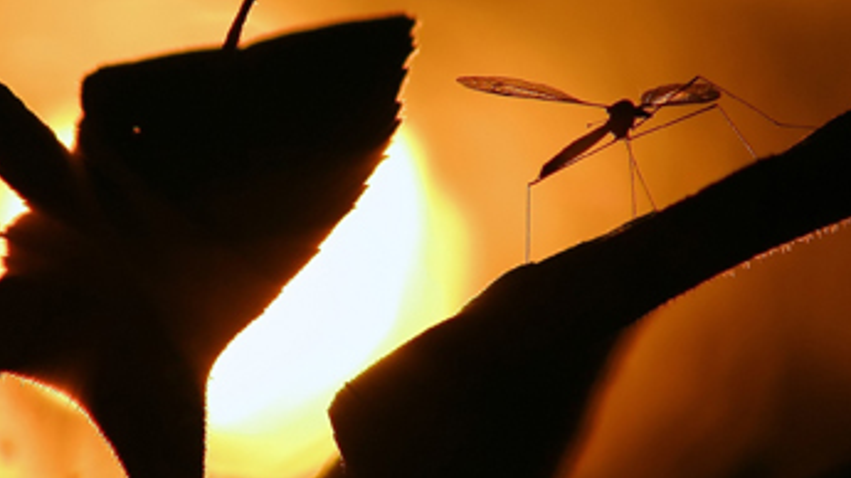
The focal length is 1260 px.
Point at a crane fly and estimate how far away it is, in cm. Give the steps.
Location: (617, 121)
Edge pixels: (462, 85), (807, 126)
Apparent size = √((807 − 462)² + (126 − 85)²) = 347 px
True size ≈ 3.2 cm
Depth = focal length × true size / apparent size = 1260 × 3.2 / 347 = 11.6 cm
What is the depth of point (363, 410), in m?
0.04
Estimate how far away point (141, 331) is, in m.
0.04
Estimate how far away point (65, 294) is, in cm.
4.2
